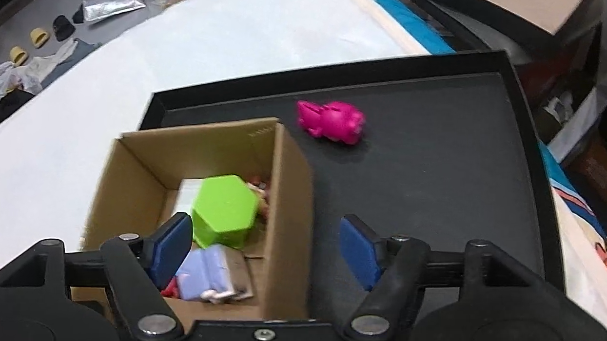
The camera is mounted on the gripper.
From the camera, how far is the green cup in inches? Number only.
10.7

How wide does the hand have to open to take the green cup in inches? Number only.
2.1

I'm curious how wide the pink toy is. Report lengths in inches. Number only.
1.4

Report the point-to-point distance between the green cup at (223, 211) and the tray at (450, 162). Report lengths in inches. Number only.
8.1

